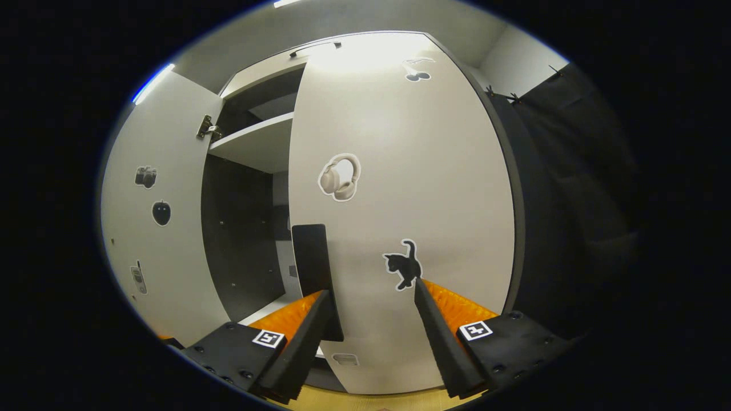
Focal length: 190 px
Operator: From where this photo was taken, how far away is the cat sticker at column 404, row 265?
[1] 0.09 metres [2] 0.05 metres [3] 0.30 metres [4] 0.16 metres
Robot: 4
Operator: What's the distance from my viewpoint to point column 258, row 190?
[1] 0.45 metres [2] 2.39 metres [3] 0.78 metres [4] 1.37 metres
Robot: 1
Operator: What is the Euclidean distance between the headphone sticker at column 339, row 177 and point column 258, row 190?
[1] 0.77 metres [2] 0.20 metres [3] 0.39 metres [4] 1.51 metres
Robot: 3
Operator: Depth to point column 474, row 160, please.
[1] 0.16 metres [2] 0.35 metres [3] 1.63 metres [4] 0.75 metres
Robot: 1
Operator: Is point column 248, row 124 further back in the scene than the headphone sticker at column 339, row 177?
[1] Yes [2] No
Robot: 1
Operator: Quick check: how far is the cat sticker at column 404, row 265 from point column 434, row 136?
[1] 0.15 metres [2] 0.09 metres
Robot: 1
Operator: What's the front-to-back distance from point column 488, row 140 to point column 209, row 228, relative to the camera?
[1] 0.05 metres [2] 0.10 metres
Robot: 2
